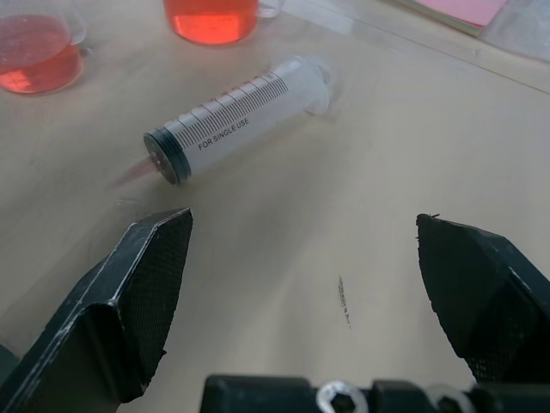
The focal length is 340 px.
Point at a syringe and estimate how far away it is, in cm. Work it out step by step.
Pixel: (236, 113)
Endpoints: (228, 92), (253, 140)
Size in the image = sqrt((253 - 228)^2 + (140 - 92)^2) = 54 px
Actual size: about 3.5 cm
Distance from the camera = focal length * actual size / size in the image = 340 * 3.5 / 54 = 22.0 cm
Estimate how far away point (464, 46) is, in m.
0.312
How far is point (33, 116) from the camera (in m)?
0.230
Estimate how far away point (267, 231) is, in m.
0.193
